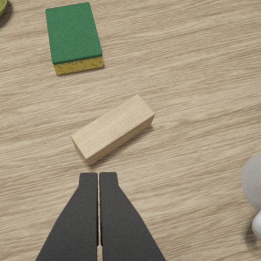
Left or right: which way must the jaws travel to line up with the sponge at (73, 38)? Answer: Left, as far as I can tell.
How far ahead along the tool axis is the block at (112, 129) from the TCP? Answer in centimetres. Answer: That'd be 12.5 cm.
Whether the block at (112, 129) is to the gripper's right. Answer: Yes.
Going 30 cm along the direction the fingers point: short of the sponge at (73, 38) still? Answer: No.
